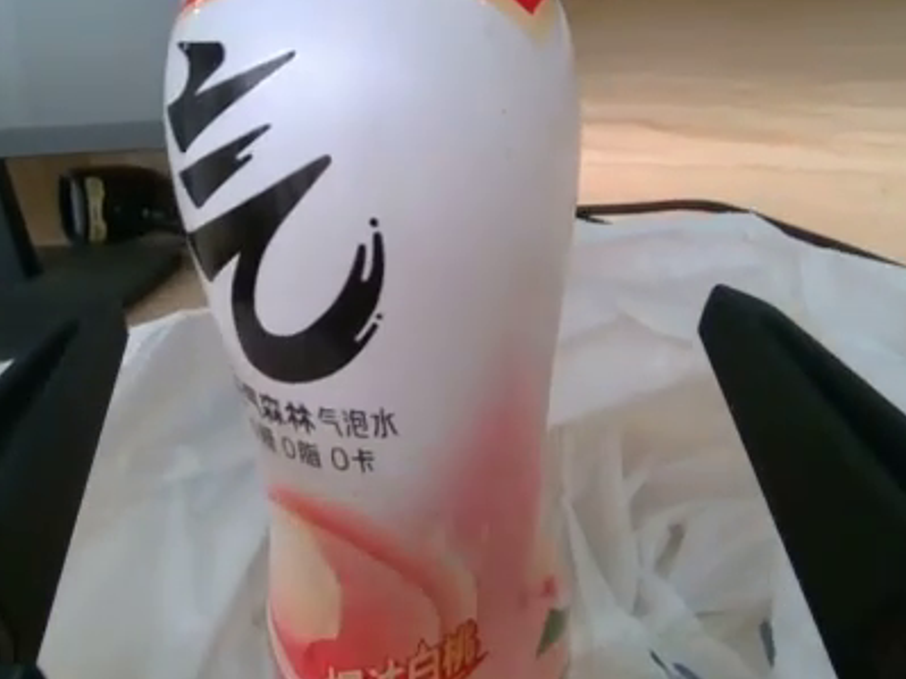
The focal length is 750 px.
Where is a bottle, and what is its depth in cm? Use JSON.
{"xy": [375, 101], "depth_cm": 9.3}
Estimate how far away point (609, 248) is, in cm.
23.1
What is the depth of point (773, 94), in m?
0.386
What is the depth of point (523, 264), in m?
0.108
